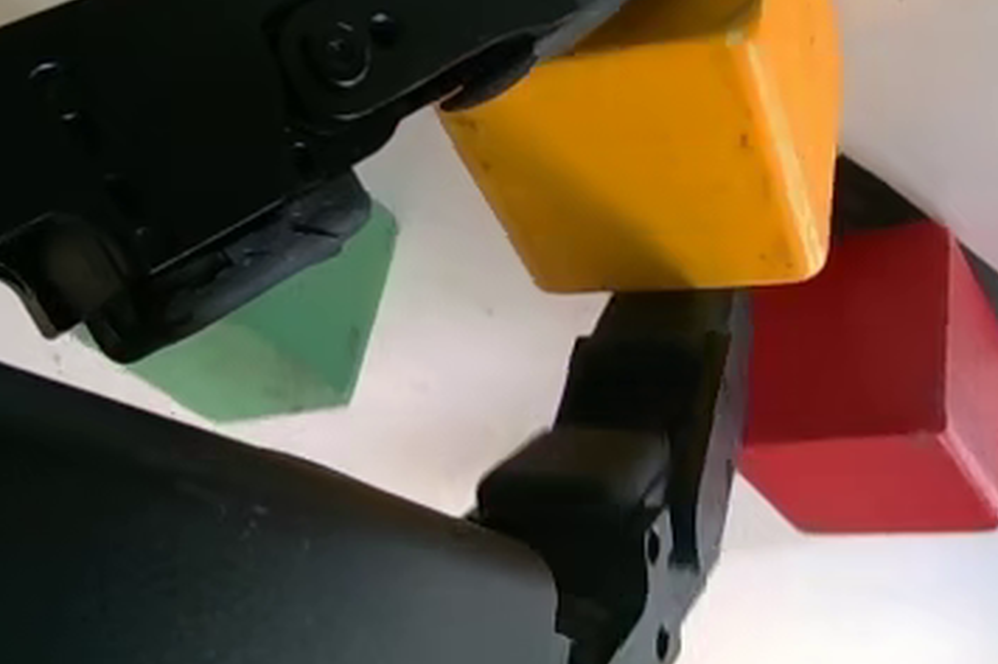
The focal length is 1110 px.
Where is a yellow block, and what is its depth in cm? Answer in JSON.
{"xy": [660, 155], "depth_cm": 14.3}
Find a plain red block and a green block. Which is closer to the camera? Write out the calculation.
Plain red block: pixel (878, 399), depth ≈ 20.4 cm
Green block: pixel (287, 351), depth ≈ 22.8 cm
Compare the depths: 20.4 < 22.8
Answer: plain red block
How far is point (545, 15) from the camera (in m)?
0.105
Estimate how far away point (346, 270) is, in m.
0.245
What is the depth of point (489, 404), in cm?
33.0
